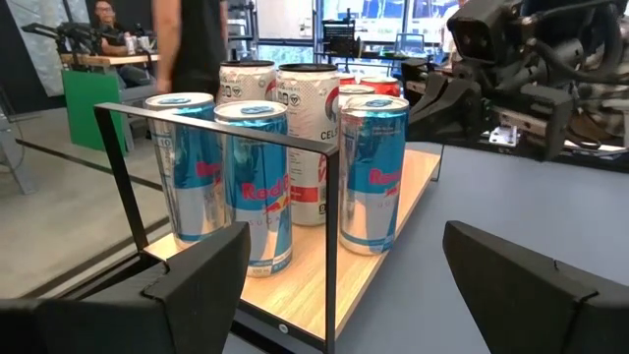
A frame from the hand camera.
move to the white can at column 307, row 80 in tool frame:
0.019 meters to the left; 0.044 meters up; 0.182 meters forward
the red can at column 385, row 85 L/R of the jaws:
Right
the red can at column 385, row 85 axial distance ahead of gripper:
0.349 meters
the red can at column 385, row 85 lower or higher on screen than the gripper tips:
Higher
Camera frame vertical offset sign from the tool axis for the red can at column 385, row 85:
Up
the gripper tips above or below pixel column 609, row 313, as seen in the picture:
Above
